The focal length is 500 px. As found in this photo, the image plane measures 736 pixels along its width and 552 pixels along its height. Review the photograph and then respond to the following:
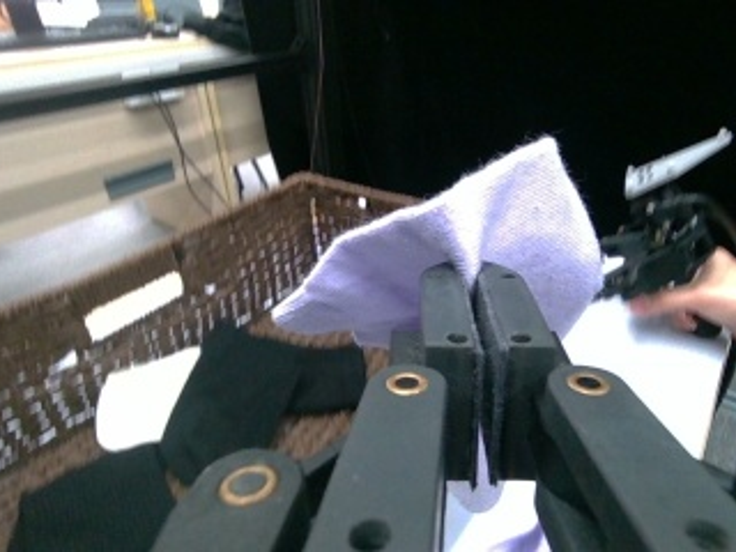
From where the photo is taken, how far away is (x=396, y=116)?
162.2 centimetres

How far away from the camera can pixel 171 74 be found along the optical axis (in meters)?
1.297

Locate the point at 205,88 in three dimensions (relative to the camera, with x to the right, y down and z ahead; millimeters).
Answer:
(-522, -610, 1673)

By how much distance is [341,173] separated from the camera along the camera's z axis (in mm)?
1763

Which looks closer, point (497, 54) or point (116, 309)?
point (116, 309)

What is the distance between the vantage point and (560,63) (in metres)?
1.193

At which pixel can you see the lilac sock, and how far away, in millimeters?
[502, 224], 125 millimeters

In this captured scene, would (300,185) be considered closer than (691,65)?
Yes

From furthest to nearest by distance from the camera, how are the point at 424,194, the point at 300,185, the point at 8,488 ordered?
the point at 424,194 → the point at 300,185 → the point at 8,488

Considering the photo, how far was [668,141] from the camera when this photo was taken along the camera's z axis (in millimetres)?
1093

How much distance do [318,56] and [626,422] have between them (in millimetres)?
1626

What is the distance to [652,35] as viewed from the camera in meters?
1.031

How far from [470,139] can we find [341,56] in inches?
19.48

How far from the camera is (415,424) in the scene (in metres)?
0.062

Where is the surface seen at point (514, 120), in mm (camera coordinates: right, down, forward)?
(404, -429, 1345)

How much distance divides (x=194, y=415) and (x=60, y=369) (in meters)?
0.098

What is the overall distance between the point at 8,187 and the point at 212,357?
4.280 feet

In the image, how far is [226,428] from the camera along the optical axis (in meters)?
0.358
